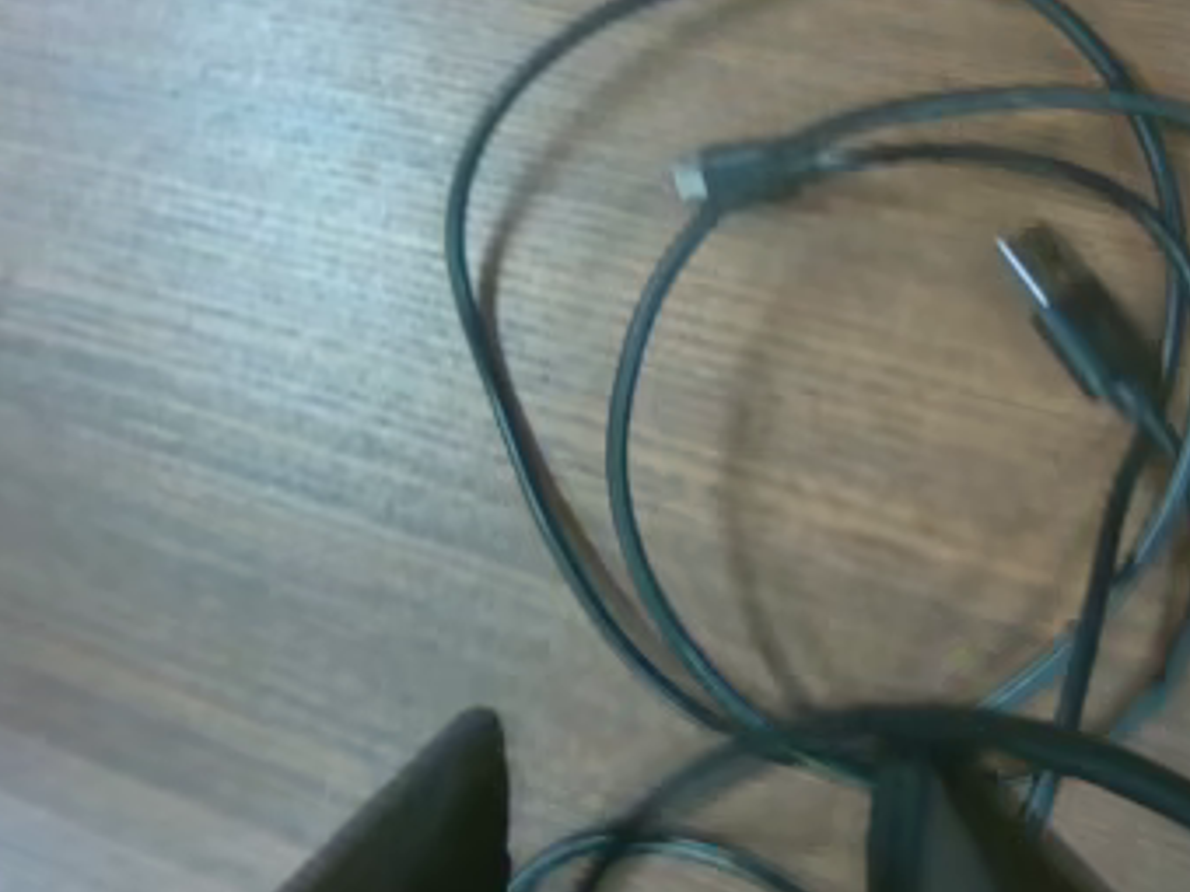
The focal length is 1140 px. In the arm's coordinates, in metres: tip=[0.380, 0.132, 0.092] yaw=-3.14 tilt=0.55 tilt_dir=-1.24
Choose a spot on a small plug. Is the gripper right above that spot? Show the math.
Small plug: at (1086, 330)
Spot straight below the gripper: (823, 607)
Error right in the image ≈ 0.044 m
Error up in the image ≈ 0.048 m
Image right, in the arm's axes = (cos(yaw), sin(yaw)) = (cos(-3.14), sin(-3.14)) = (-1.000, -0.002)
Image up, in the arm's axes = (-sin(yaw), cos(yaw)) = (0.002, -1.000)
Move = error right × image right + error up × image up = 0.044 × (-1.000, -0.002) + 0.048 × (0.002, -1.000) = (-0.044, -0.048) m
Goal = tip + move = (0.380, 0.132) + (-0.044, -0.048) = (0.336, 0.084) m
Distance to move = √((-0.044)² + (-0.048)²) = 0.065 m
Lined up (within 0.02 m)? 0.065 ≥ 0.02, so no
